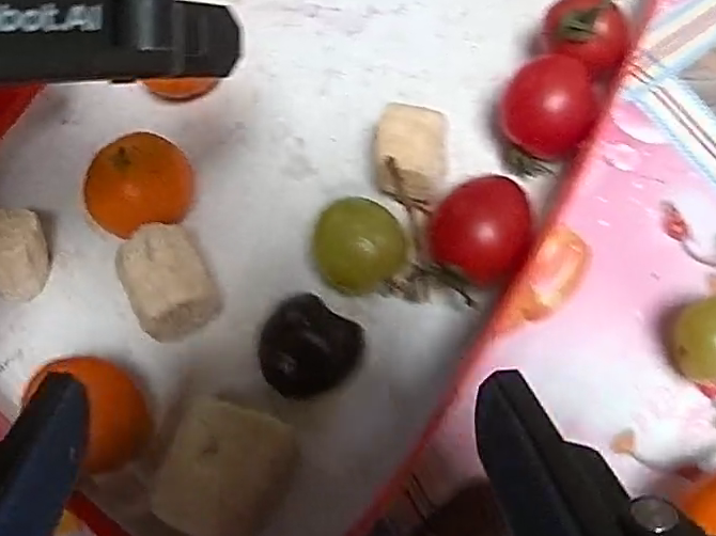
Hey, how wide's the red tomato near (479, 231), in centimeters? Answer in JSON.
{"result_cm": 2.7}

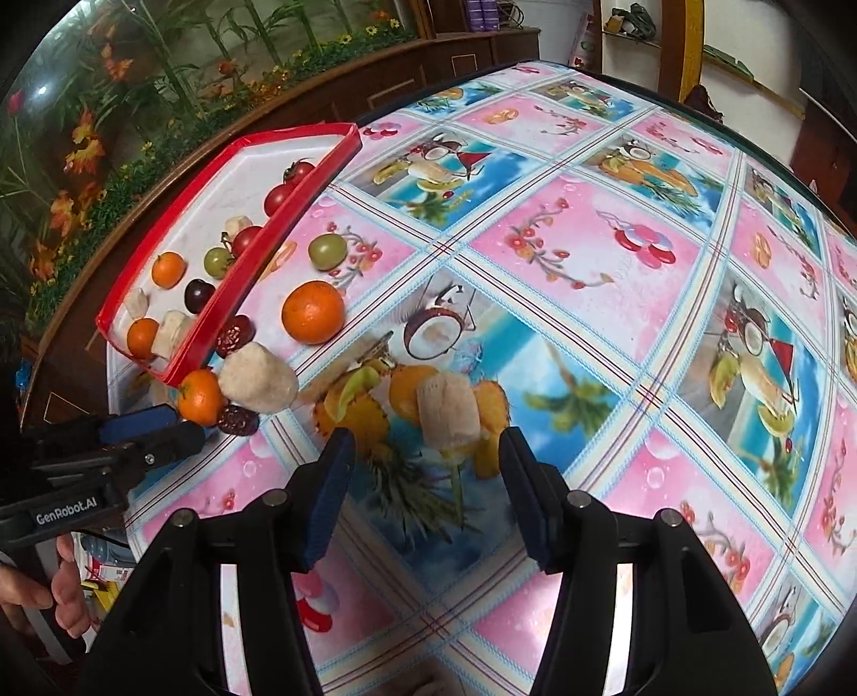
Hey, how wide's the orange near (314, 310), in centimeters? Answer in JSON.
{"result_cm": 3.5}

